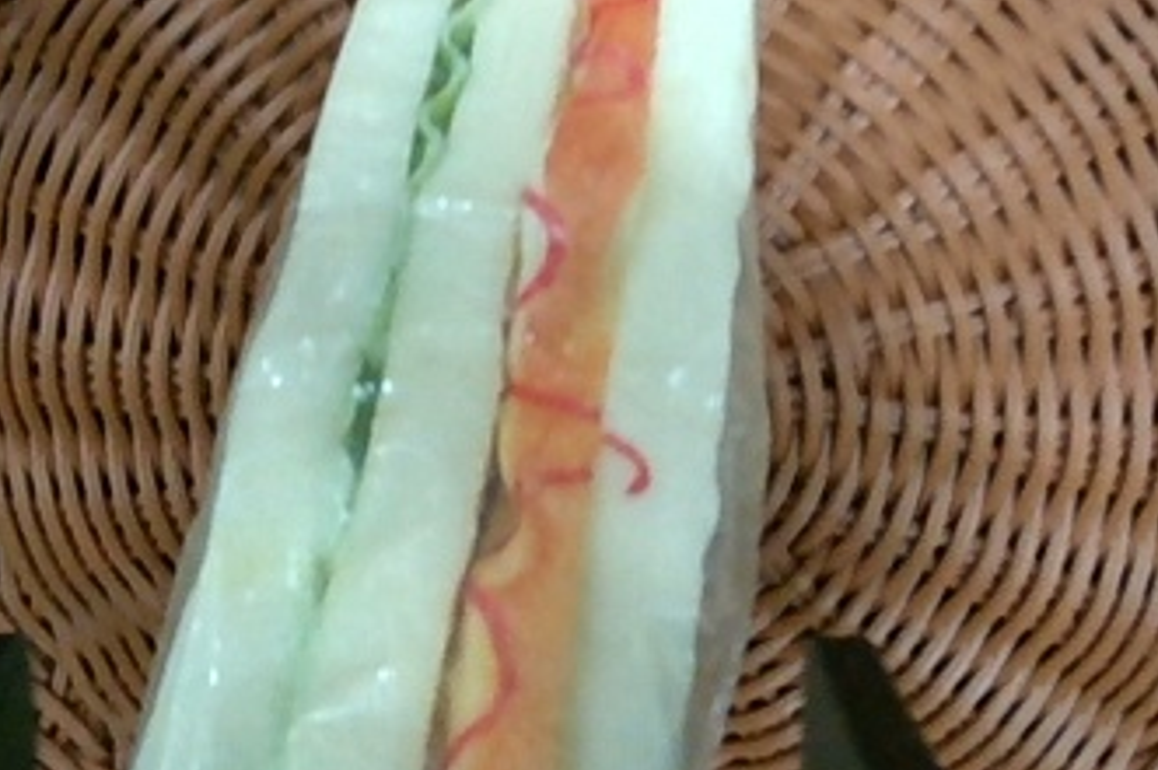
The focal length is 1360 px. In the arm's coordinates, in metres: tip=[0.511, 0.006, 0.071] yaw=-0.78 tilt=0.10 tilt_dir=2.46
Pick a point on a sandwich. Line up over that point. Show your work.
Sandwich: at (484, 488)
Where the gripper would land: (430, 662)
Gap right in the image ≈ 0.011 m
Gap up in the image ≈ 0.033 m
Image right, in the arm's axes = (cos(yaw), sin(yaw)) = (cos(-0.78), sin(-0.78)) = (0.711, -0.703)
Image up, in the arm's axes = (-sin(yaw), cos(yaw)) = (0.703, 0.711)
Move = gap right × image right + gap up × image up = 0.011 × (0.711, -0.703) + 0.033 × (0.703, 0.711) = (0.031, 0.016) m
New position = tip + move = (0.511, 0.006) + (0.031, 0.016) = (0.542, 0.022) m
Distance to move = √(0.031² + 0.016²) = 0.035 m
Lined up before moving (within 0.02 m)? 0.035 ≥ 0.02, so no
